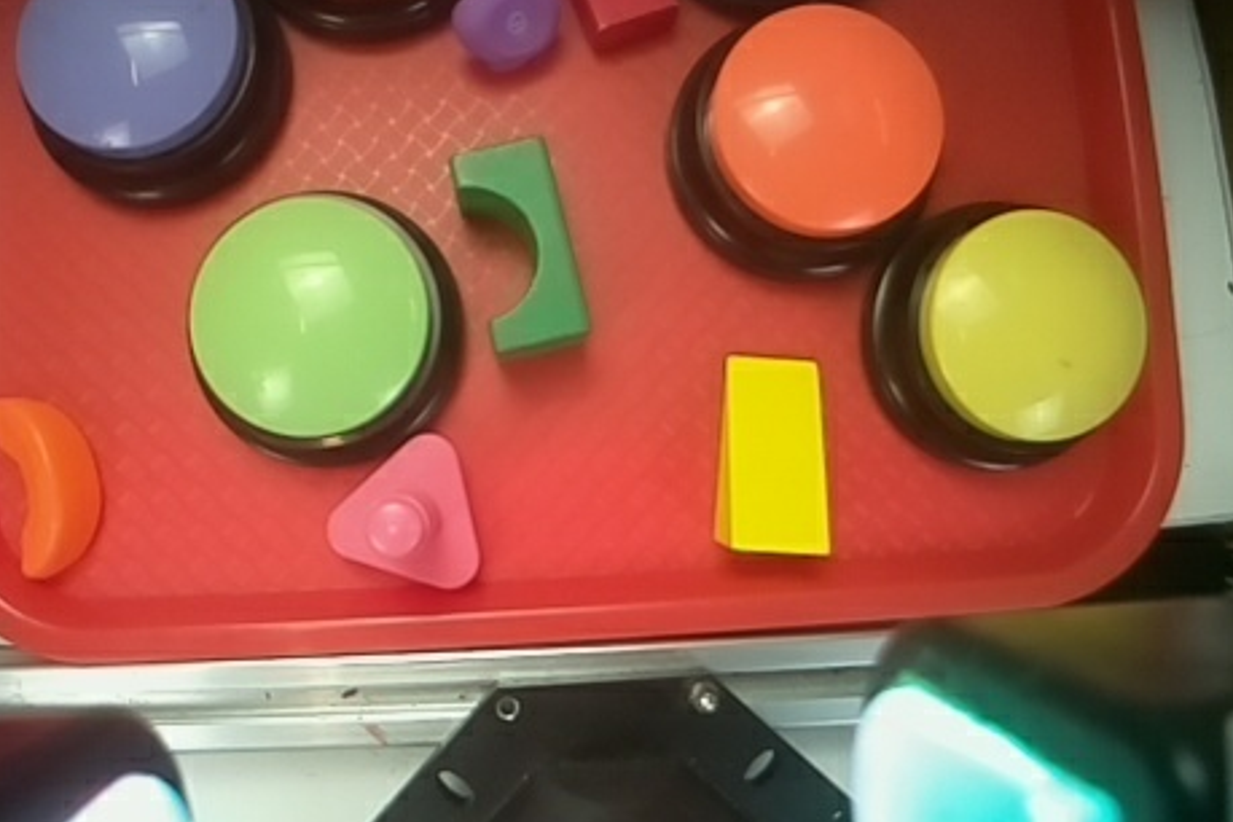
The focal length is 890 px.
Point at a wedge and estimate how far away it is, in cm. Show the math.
Location: (772, 455)
Opposite edges: (773, 358), (773, 554)
Apparent size = 554 - 358 = 196 px
True size: about 6.2 cm
Distance from the camera = focal length * true size / apparent size = 890 * 6.2 / 196 = 28.2 cm
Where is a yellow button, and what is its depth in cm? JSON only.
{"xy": [1027, 321], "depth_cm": 25.5}
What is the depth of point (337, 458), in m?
0.273
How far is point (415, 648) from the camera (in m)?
0.271
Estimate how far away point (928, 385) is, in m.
0.266
